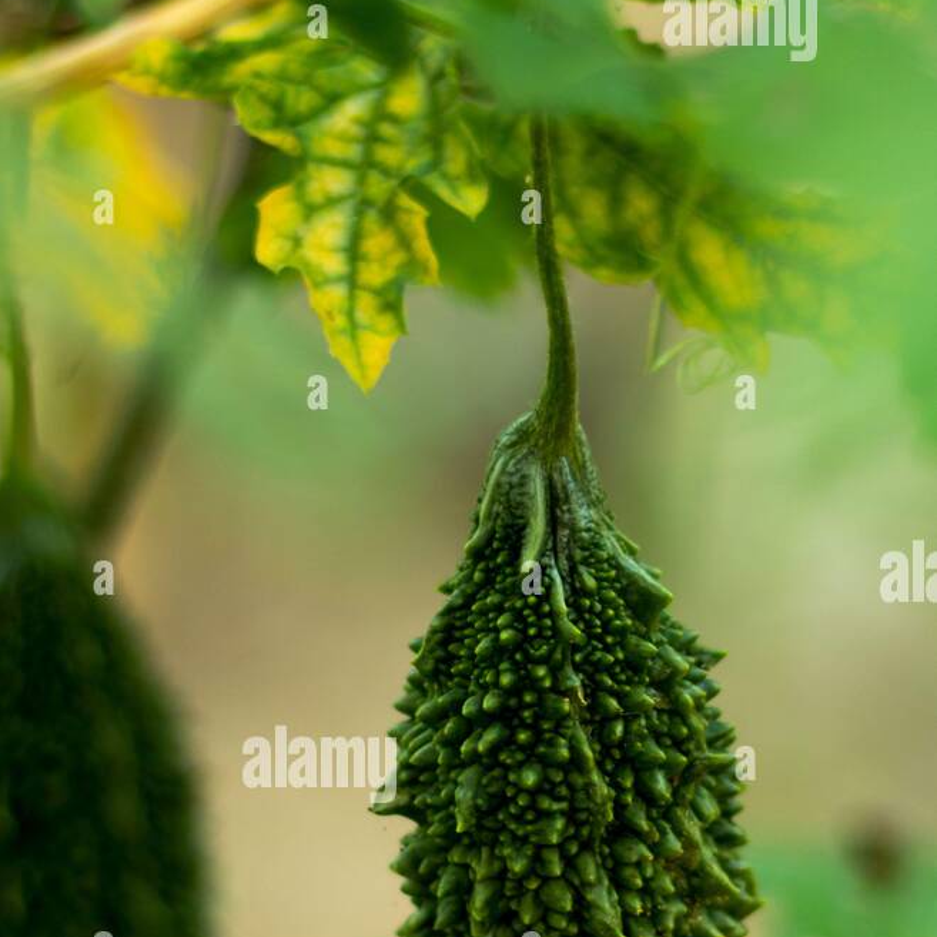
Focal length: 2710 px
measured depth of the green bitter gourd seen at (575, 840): 327 millimeters
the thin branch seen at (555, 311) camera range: 318 millimeters
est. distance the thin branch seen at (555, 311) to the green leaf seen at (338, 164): 37 millimeters
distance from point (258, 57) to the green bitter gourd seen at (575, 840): 107 millimeters
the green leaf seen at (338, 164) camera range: 336 millimeters
